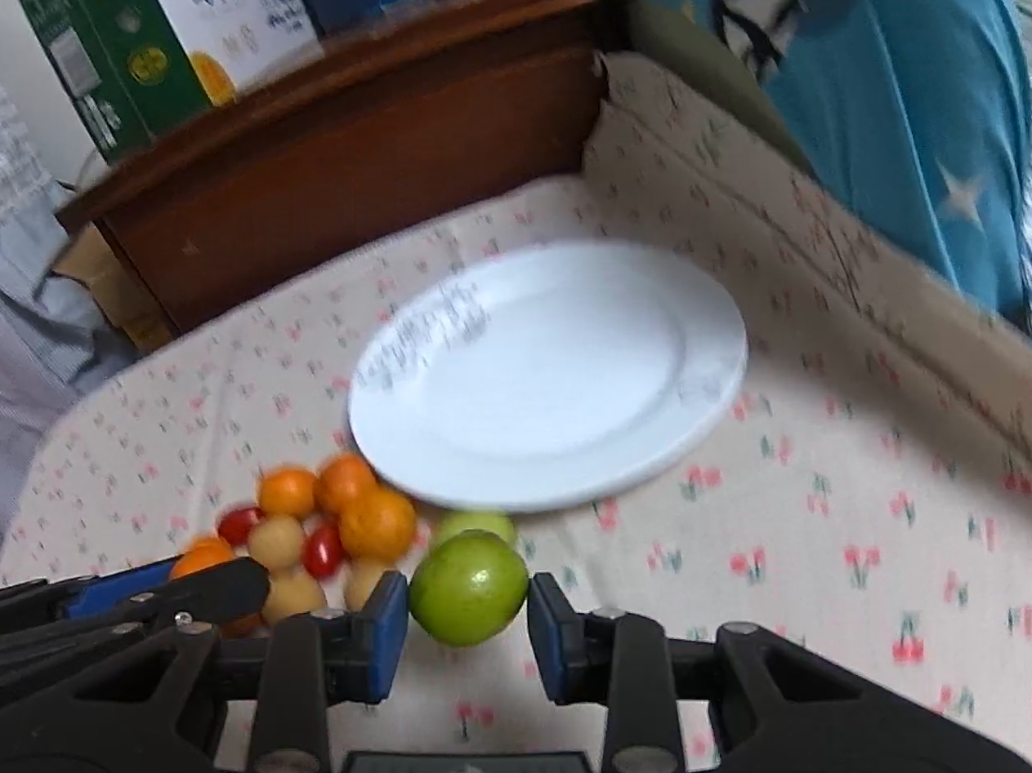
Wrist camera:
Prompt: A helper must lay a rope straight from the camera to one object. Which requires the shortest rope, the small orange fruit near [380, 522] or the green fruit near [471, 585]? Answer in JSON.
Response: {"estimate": "the green fruit"}

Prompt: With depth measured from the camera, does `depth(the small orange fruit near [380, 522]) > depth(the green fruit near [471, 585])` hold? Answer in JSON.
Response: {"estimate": "yes"}

